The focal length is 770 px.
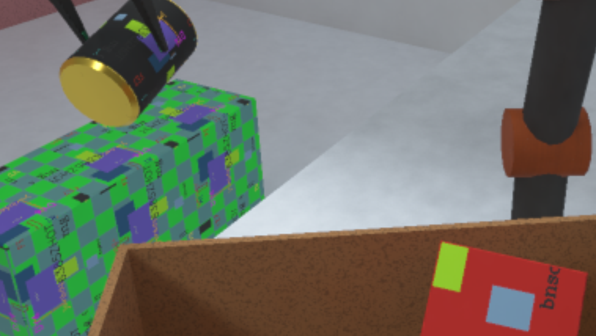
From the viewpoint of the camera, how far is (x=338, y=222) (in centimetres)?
88.4

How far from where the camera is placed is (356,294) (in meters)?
0.591

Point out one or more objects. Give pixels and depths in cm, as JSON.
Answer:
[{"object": "can", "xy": [126, 63], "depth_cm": 65.9}]

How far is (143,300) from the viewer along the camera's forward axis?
1.941ft

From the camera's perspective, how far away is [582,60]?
1.929 feet

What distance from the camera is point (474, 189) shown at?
925mm

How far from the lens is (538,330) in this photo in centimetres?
35.2

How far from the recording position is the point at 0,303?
160.6 centimetres

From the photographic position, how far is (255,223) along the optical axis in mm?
893
